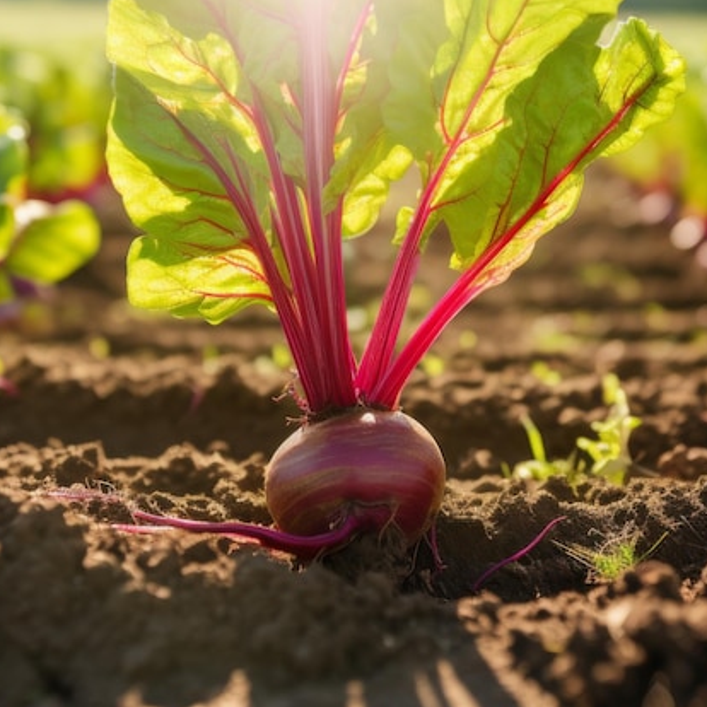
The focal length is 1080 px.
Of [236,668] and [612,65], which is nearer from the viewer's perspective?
[236,668]

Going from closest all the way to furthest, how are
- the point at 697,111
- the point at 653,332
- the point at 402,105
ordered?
the point at 402,105 < the point at 653,332 < the point at 697,111

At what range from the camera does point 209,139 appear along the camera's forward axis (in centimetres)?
253

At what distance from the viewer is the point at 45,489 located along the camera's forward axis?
2.57 m

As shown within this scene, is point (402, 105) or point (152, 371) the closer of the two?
point (402, 105)

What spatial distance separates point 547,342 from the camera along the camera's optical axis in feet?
17.1

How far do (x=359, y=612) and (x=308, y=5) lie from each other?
4.03 feet

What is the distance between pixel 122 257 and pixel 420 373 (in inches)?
171

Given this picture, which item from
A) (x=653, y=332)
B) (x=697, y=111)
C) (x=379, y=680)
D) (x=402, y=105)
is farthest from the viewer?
(x=697, y=111)

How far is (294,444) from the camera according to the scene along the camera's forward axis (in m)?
2.40

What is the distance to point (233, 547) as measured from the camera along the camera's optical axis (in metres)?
2.38

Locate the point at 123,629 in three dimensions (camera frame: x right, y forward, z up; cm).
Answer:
(-41, 200, -49)

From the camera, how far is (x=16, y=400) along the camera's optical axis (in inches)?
151

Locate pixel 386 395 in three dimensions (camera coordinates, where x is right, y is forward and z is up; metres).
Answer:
(0.08, 2.55, -0.10)

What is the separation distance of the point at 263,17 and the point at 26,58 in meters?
7.52

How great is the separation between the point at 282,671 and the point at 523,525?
0.82 m

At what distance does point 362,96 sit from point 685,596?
1.26 metres

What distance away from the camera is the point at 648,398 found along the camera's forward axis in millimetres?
3776

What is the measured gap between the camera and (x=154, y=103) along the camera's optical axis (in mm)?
2542

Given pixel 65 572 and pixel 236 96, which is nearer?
pixel 65 572

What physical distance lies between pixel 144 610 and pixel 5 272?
2.42 metres

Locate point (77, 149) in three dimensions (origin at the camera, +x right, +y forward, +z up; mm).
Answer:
(-1620, 6376, 1201)

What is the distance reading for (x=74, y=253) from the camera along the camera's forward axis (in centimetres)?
417
